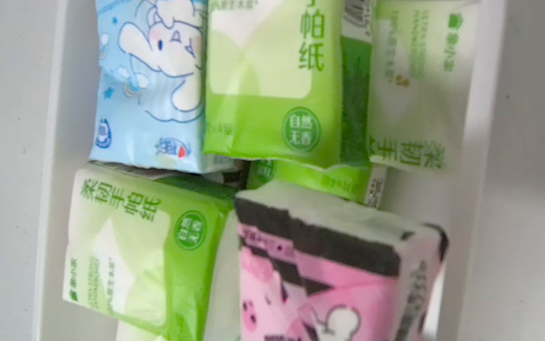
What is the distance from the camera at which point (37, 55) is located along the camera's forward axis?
0.312 m

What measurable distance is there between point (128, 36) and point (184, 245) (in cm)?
7.1

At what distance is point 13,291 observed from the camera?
33.6 cm

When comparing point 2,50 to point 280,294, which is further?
point 2,50

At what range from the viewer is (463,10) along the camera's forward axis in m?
0.134

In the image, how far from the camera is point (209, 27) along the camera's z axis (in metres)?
0.154

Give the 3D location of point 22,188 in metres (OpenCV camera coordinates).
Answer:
(-0.155, 0.010, 0.326)

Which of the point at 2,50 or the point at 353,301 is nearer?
the point at 353,301

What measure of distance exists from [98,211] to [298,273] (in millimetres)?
117

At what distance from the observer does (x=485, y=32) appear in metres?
0.107

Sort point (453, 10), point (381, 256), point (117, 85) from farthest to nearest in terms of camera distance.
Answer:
point (117, 85) > point (453, 10) > point (381, 256)

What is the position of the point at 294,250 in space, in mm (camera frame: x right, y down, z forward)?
(5, 14, 93)

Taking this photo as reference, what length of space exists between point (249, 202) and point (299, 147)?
0.042 metres

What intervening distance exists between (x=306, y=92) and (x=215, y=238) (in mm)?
56

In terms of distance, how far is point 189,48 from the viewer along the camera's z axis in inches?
6.28

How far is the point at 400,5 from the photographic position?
0.480ft

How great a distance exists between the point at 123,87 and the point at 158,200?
4.1cm

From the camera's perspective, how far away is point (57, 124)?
0.194 metres

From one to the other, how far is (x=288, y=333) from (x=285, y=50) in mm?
76

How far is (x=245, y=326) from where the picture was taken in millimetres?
104

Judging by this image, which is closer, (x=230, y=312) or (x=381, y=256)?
(x=381, y=256)

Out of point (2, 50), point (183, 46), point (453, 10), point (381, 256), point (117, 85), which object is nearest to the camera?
point (381, 256)

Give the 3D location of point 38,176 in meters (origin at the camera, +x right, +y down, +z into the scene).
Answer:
(-0.141, 0.003, 0.317)
